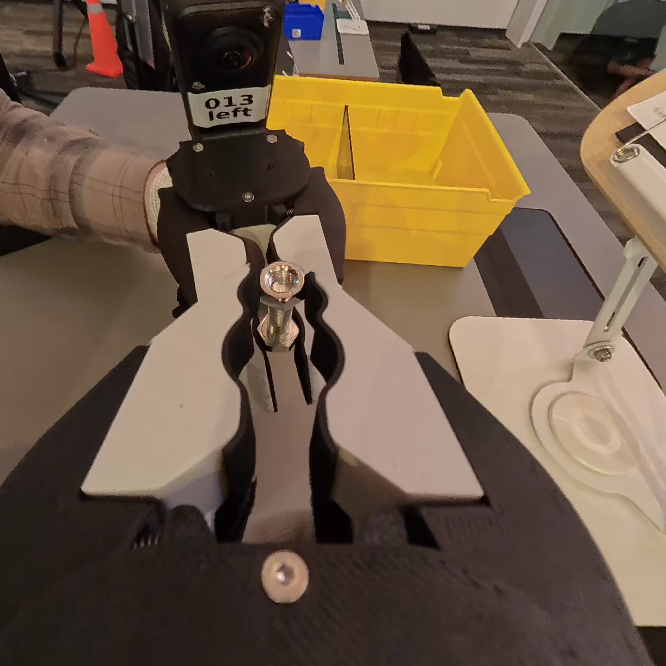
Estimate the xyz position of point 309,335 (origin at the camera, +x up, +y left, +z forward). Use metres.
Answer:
(0.000, 0.013, 0.167)

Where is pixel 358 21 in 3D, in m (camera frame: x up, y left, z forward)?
(1.785, -0.120, 2.137)

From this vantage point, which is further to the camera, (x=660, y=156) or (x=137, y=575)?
(x=660, y=156)

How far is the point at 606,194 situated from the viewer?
26.0 centimetres

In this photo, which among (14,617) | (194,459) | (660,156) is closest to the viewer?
(14,617)

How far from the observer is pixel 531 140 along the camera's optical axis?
634mm

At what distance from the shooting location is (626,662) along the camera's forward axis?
5.3 cm

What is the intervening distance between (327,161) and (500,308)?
0.288 metres

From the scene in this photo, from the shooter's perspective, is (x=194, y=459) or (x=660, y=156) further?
(x=660, y=156)

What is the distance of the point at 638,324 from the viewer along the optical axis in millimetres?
422

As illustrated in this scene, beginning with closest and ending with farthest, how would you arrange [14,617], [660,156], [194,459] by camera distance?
[14,617], [194,459], [660,156]

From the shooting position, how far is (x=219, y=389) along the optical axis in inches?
3.17

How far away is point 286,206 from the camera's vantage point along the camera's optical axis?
0.198 m

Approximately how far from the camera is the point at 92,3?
2.624 m

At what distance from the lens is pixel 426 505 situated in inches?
2.62

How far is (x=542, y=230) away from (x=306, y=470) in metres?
0.405

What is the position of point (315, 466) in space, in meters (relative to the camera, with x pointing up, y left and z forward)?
(-0.093, 0.017, 0.276)

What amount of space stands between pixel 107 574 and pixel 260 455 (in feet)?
0.793

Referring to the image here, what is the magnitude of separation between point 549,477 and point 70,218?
0.349 metres

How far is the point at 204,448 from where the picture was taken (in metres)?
0.069

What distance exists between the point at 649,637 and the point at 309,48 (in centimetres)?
225.8

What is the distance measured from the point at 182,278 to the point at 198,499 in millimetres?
124
